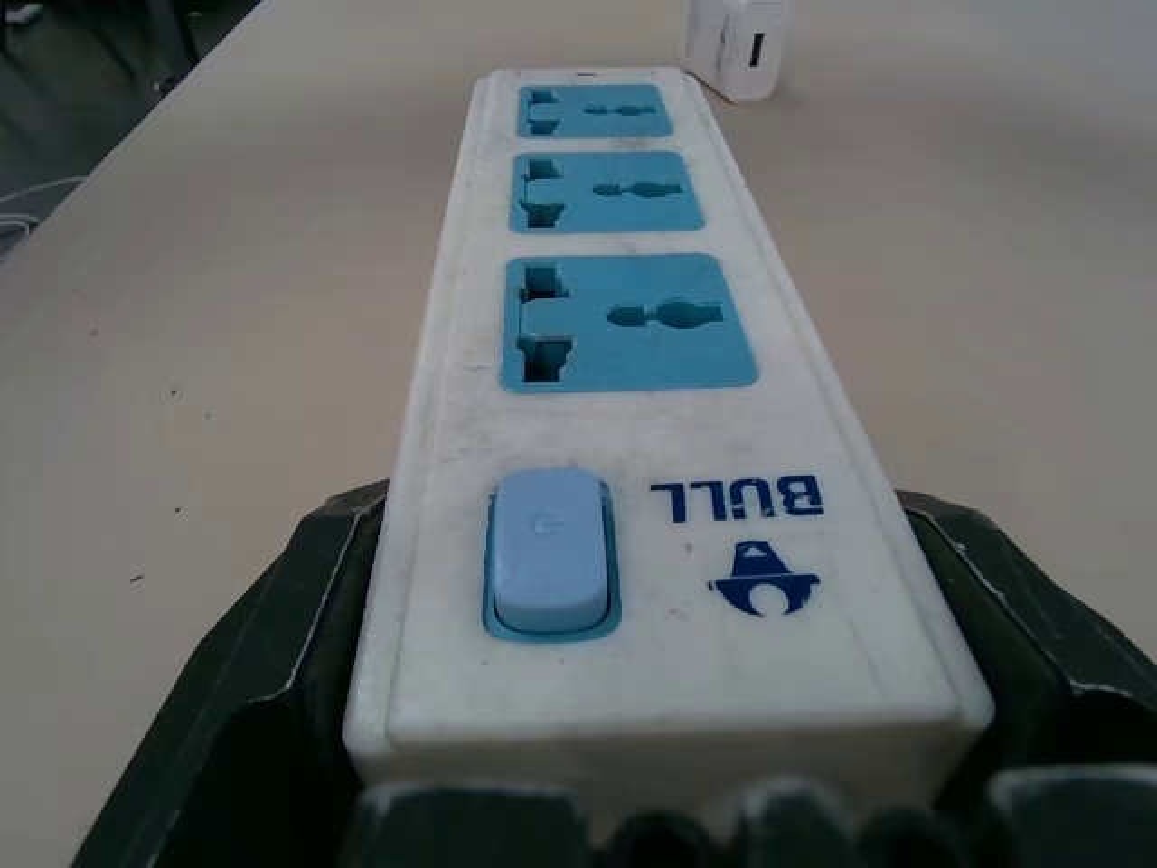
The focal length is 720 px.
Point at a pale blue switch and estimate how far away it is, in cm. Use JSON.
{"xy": [548, 534], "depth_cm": 6.8}
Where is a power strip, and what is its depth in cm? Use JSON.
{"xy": [657, 595], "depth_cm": 6.7}
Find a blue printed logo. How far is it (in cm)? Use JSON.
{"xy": [756, 565], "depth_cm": 6.9}
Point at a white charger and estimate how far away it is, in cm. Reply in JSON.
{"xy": [733, 46], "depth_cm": 26.8}
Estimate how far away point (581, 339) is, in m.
0.098
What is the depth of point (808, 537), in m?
0.071
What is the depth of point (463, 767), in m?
0.060
